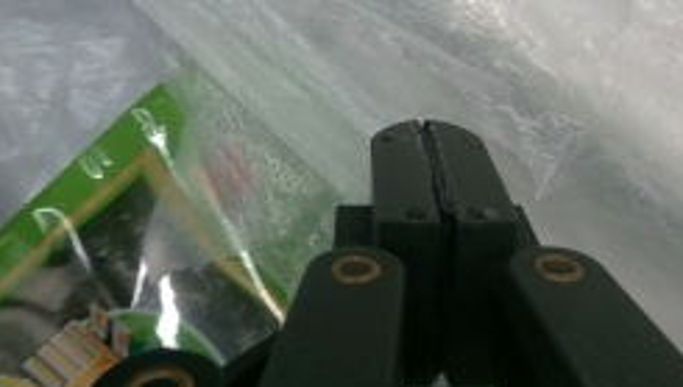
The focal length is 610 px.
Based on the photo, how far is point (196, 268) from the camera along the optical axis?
111 millimetres

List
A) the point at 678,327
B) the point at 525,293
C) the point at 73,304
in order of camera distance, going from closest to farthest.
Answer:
the point at 525,293 → the point at 678,327 → the point at 73,304

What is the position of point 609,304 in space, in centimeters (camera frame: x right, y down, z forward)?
(2.9, 1.2, 6.5)

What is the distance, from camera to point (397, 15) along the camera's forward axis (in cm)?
14.8

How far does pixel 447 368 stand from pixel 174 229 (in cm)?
5.7

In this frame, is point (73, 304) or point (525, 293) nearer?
point (525, 293)

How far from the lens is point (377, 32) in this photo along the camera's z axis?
0.490 ft

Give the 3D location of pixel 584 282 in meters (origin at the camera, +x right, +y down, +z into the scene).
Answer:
(0.028, 0.010, 0.069)

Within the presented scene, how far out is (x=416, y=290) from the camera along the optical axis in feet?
0.259

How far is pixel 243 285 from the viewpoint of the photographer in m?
0.107

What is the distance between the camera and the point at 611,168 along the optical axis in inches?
4.38

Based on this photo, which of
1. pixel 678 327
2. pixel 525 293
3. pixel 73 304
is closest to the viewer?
pixel 525 293

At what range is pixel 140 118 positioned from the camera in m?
0.117

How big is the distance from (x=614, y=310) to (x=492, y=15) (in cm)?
8.8

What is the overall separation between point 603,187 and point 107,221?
101mm

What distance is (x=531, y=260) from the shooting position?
73 millimetres

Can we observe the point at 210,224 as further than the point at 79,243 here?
No

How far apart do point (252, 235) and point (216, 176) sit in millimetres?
14

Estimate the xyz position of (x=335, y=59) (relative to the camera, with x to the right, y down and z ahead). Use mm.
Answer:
(-1, -33, 149)

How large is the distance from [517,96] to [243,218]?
0.061 metres

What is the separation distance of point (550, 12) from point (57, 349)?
0.419 ft

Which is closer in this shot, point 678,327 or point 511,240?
point 511,240

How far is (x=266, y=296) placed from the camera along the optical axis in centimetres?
10.5
